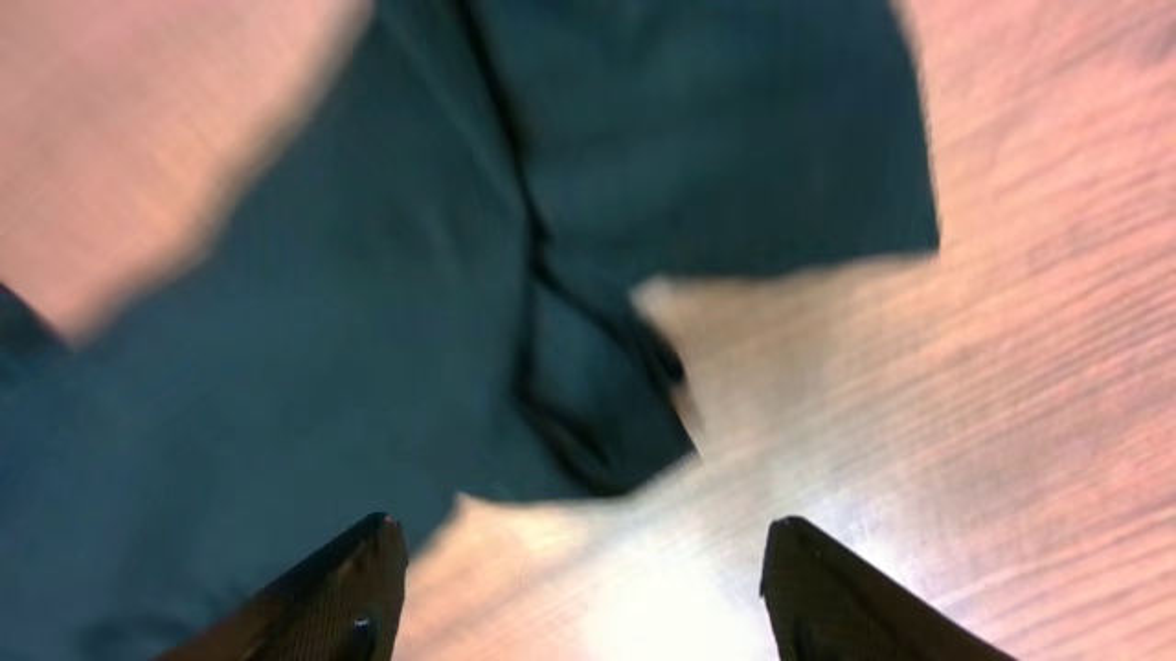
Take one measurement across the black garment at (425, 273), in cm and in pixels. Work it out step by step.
Real size ~ 19.8 cm
Edges: (351, 58), (503, 499)
Apparent size = sqrt((503 - 351)**2 + (499 - 58)**2) = 466 px
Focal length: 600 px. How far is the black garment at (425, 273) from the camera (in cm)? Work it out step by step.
Distance = focal length * real size / apparent size = 600 * 19.8 / 466 = 25.5 cm
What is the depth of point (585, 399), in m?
0.254
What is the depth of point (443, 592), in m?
0.281
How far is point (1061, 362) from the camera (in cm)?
22.8
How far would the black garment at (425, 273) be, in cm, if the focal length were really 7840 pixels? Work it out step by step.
Distance = focal length * real size / apparent size = 7840 * 19.8 / 466 = 333.1 cm
